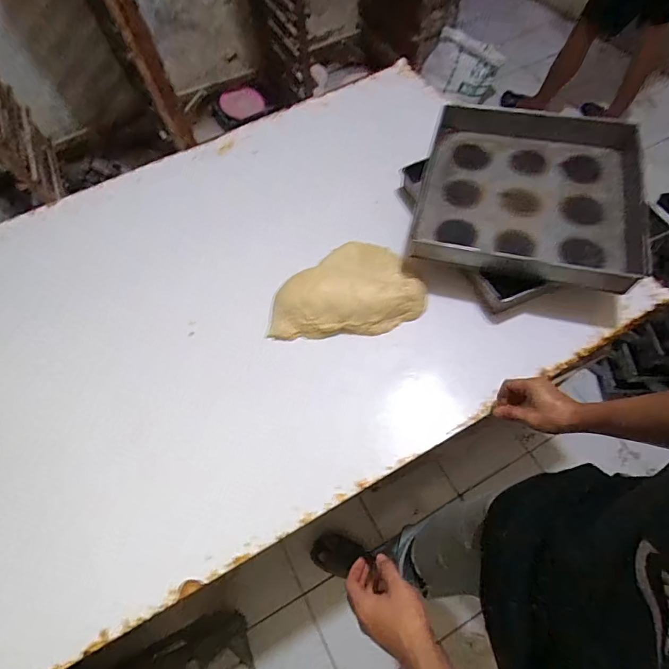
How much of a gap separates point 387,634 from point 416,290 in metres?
0.573

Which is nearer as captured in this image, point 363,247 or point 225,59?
point 363,247

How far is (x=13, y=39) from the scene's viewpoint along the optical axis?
5.543ft

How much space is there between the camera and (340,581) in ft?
4.277

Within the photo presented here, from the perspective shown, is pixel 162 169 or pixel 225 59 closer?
pixel 162 169

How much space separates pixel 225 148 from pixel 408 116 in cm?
49.9

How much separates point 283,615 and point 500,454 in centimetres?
85.3

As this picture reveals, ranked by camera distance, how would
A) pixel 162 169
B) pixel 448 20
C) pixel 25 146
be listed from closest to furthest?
pixel 162 169 < pixel 25 146 < pixel 448 20

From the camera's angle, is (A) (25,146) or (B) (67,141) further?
(B) (67,141)

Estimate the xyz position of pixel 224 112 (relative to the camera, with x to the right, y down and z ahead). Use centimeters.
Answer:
(-57.4, -115.7, 213.1)

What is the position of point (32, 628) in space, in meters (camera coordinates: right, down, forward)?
(-0.767, 0.747, 1.038)

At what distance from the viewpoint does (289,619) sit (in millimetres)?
1270

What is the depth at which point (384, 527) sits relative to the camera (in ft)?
6.144

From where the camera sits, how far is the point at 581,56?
1.971 meters

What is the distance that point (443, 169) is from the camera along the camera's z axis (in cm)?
98.0

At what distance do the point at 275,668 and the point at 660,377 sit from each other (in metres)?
1.524

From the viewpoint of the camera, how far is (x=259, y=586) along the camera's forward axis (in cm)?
129.4

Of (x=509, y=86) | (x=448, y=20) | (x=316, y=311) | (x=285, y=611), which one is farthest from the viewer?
(x=509, y=86)

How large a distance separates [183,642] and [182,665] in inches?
2.12

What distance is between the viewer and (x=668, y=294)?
2.650ft

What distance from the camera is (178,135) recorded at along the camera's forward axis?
169.3 centimetres

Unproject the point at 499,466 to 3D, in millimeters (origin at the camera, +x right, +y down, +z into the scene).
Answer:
(548, 437, 1355)

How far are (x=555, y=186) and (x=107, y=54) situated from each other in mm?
1871
